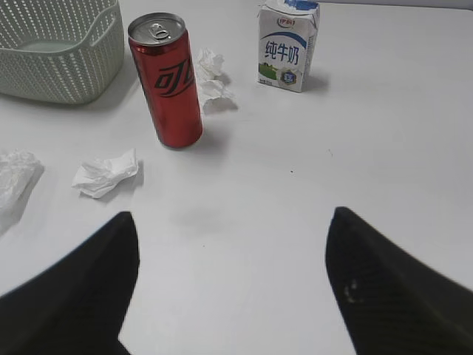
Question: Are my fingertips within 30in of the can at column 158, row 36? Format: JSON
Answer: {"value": true}

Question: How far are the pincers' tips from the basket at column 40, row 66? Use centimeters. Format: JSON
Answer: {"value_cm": 40}

